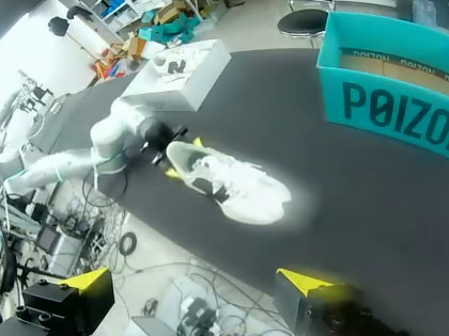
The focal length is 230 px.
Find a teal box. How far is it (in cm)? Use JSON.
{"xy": [378, 104], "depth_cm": 29.6}
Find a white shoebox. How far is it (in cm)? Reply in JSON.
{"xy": [172, 93], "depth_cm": 65.6}
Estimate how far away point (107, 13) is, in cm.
343.9
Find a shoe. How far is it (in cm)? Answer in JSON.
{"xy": [250, 196], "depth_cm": 38.6}
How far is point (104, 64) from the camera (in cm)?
417.5
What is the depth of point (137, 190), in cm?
68.9
